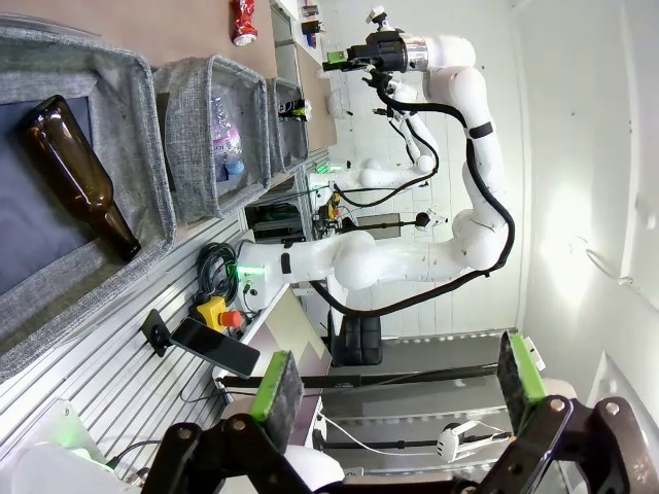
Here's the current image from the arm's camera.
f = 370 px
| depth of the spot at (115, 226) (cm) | 33.8 |
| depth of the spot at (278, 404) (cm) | 11.0 |
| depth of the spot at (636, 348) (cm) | 162.0 |
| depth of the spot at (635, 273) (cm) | 167.7 |
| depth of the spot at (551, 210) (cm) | 284.0 |
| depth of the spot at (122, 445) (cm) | 49.3 |
